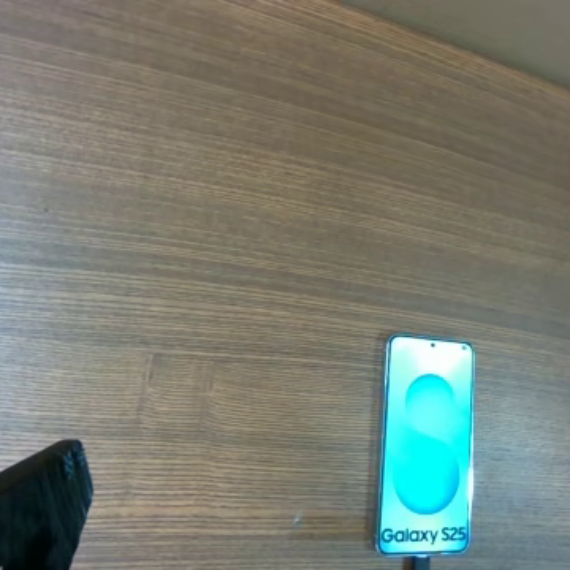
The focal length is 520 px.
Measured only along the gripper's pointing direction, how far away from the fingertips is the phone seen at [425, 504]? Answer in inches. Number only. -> 7.0
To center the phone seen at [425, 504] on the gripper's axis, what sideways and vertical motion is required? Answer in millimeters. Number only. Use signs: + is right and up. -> 56, -215
